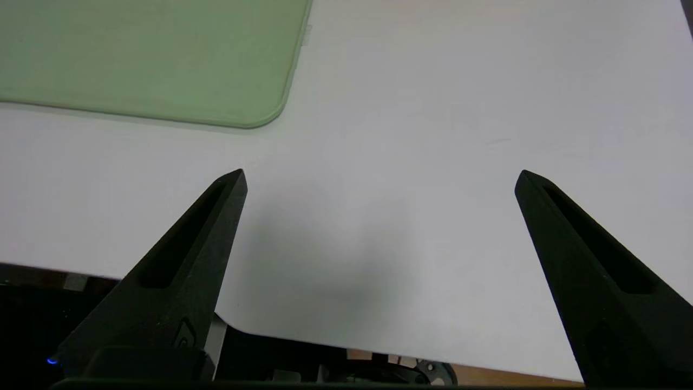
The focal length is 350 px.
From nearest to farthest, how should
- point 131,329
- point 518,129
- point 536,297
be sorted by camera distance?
1. point 131,329
2. point 536,297
3. point 518,129

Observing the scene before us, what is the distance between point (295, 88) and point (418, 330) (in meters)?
0.24

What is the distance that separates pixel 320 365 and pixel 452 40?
32.2 cm

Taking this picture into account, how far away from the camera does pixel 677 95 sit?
12.88 inches

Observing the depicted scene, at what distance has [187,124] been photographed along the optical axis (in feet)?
1.04

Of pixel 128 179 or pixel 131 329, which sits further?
pixel 128 179

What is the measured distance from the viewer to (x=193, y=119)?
318 millimetres

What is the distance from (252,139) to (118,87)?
0.15 m

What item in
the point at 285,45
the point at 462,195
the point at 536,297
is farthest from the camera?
the point at 285,45

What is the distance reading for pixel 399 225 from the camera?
0.28 meters

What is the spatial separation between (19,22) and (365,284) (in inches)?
17.47

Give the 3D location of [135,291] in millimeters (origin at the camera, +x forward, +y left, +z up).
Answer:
(70, 43, -19)

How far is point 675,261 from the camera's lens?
0.27m

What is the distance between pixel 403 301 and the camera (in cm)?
26.0

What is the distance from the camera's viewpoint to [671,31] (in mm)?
357

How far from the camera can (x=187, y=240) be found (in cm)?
8.7

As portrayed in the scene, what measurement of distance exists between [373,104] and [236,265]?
18.4 centimetres

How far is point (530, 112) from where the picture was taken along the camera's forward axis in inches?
12.63

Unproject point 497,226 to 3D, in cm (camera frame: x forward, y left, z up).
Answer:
(28.1, -11.9, -2.4)

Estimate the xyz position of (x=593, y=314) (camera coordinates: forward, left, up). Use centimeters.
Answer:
(7.7, -5.4, -2.6)

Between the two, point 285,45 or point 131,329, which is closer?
point 131,329

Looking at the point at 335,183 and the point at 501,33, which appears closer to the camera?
the point at 335,183

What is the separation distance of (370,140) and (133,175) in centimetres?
20.7
